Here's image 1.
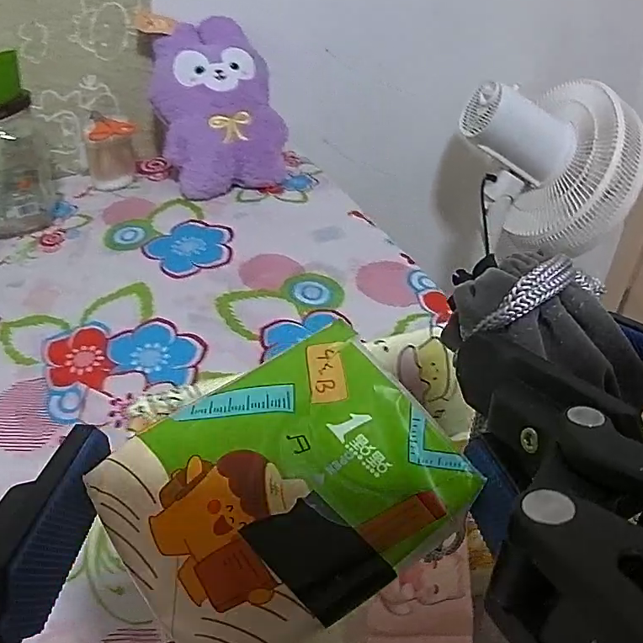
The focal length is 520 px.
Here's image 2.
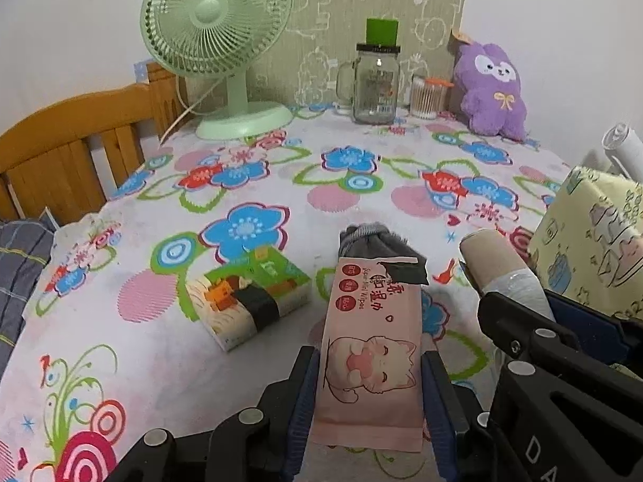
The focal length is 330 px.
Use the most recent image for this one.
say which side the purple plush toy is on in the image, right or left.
Right.
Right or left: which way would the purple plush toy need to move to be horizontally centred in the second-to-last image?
Right.
